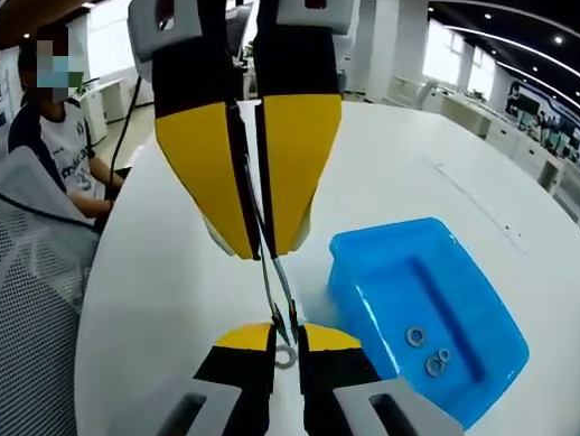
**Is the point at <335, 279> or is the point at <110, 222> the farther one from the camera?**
the point at <110, 222>

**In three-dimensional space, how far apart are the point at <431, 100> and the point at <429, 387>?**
3332 millimeters

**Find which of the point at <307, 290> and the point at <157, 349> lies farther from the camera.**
the point at <307, 290>

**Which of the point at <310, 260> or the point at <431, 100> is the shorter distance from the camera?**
the point at <310, 260>

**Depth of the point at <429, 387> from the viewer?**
123 millimeters

